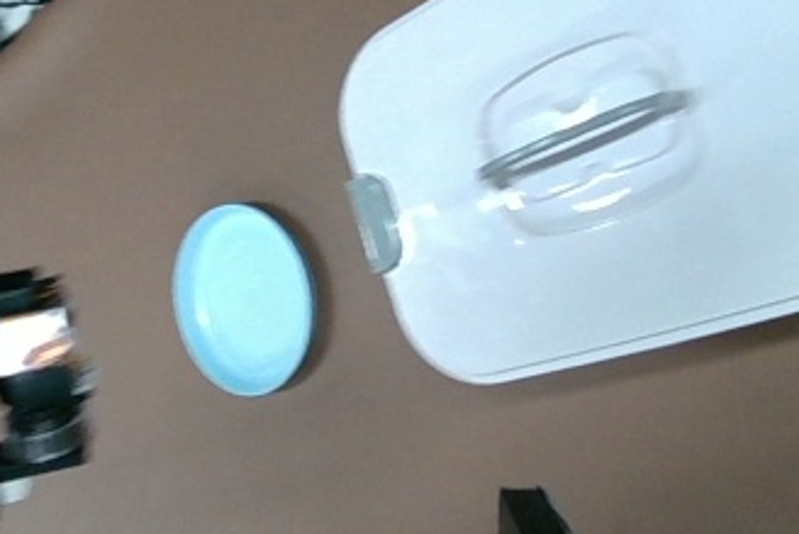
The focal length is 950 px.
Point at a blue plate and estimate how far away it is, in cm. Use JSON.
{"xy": [242, 276], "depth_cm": 91.9}
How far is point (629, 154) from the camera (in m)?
0.506
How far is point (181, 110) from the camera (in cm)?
97.8
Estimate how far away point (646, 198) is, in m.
0.500
